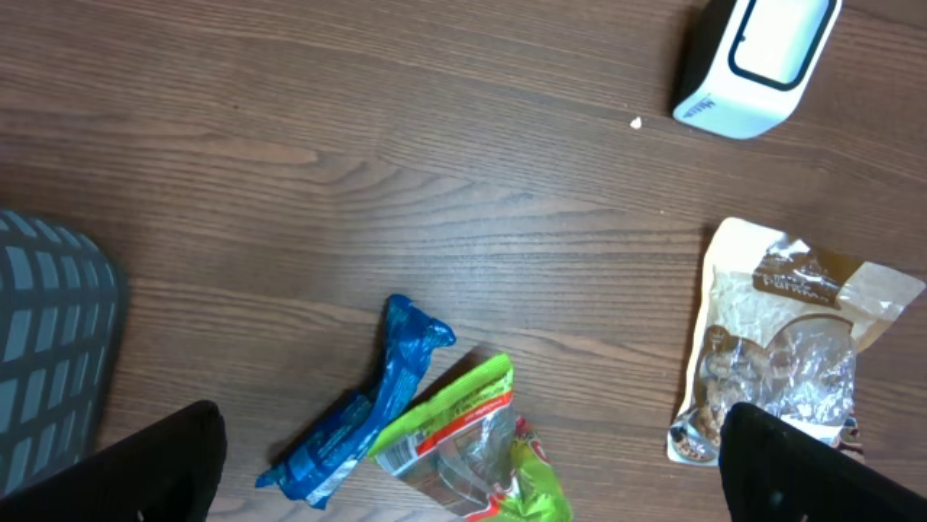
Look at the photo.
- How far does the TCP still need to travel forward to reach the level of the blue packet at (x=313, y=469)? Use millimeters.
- Around 169 mm to go.
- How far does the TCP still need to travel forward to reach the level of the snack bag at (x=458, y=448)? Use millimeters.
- Around 179 mm to go.
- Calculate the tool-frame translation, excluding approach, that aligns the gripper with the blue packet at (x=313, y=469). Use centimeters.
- Move 11.2 cm to the left and 21.3 cm down.
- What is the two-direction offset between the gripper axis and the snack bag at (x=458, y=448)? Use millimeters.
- In gripper coordinates, pointing the fingers straight at the snack bag at (x=458, y=448) calls for a shift of 6 mm to the left and 202 mm down.
